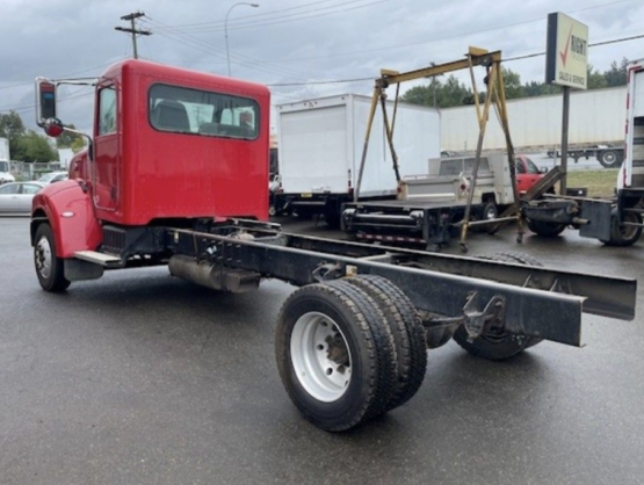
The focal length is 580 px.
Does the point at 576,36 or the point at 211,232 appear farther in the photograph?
the point at 576,36

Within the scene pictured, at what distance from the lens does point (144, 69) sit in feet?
20.6

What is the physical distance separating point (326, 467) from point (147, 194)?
4211mm

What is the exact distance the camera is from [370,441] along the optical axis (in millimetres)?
3427

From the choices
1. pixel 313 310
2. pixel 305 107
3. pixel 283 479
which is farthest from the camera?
pixel 305 107

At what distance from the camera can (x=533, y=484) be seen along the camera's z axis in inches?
117

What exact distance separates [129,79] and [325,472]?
4.76 metres

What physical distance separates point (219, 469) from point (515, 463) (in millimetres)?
1602

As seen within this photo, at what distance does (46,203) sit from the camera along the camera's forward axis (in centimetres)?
718

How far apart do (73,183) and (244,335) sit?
3.45 metres

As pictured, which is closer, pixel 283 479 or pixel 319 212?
pixel 283 479

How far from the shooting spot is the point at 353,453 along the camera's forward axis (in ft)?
10.8

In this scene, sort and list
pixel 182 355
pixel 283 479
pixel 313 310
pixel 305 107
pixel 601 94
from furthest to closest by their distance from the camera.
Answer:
pixel 601 94
pixel 305 107
pixel 182 355
pixel 313 310
pixel 283 479

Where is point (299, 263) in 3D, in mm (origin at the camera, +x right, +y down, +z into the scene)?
(-177, 171, 4634)

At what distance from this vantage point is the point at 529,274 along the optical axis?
3.96 metres

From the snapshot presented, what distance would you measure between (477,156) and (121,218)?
250 inches

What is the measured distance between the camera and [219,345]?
5.37m

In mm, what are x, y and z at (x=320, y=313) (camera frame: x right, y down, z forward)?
(-8, 438, 3573)

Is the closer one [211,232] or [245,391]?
[245,391]

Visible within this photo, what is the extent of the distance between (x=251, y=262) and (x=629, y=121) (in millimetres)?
8442

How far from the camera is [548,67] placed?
1541 cm

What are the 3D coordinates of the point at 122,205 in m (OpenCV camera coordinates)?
(-2.20, -0.40, 6.37)

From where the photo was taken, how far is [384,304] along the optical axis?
133 inches
